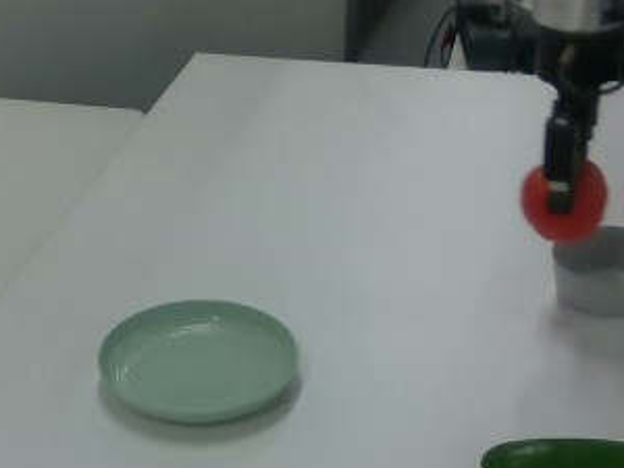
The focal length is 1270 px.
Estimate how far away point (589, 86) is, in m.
1.133
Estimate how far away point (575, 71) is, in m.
1.127
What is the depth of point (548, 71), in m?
1.143
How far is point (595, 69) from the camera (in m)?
1.124
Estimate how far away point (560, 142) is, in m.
1.139
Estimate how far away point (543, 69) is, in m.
1.148
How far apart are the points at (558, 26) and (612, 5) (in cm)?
4.6
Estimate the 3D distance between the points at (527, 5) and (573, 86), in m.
0.084
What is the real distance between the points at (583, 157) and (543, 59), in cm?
14.1
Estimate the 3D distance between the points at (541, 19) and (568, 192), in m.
0.167
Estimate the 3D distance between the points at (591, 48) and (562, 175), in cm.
11.4
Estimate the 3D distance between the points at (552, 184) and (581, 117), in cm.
6.5
